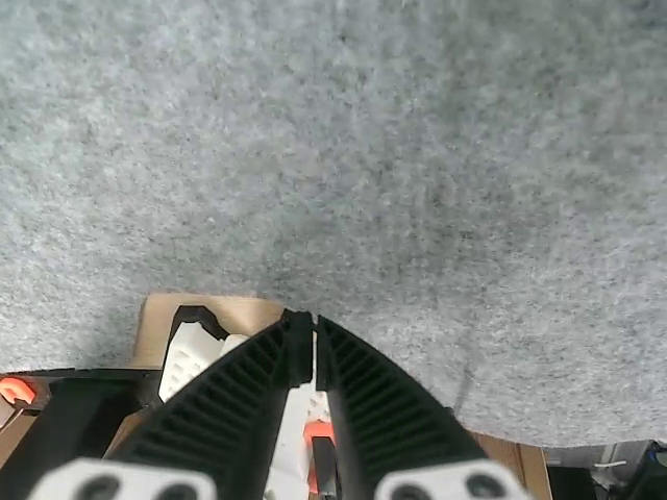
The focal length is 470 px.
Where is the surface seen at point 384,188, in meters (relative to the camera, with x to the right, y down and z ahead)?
(0.015, -0.022, 0.168)

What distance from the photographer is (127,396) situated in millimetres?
277

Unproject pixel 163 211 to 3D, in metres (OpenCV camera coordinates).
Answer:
(-0.073, -0.016, 0.191)

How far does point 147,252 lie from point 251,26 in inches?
4.36

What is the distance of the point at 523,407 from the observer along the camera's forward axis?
229mm

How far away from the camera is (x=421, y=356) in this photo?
0.22 meters

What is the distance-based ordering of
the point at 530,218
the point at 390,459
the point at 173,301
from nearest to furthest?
the point at 390,459 → the point at 530,218 → the point at 173,301

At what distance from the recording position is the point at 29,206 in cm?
20.0

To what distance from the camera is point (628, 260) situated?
0.562 feet

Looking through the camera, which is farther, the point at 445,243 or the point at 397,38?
the point at 445,243

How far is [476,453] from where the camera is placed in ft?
0.28

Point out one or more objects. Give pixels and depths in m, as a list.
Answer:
- wooden board (224, 306): 0.221 m

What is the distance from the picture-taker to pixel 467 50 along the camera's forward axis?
0.14 m

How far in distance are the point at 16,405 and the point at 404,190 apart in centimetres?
30.0

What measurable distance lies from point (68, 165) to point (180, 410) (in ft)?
0.45

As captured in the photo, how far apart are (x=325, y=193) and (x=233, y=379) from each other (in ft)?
0.29

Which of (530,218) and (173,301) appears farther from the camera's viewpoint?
(173,301)

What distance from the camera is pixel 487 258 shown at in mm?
180
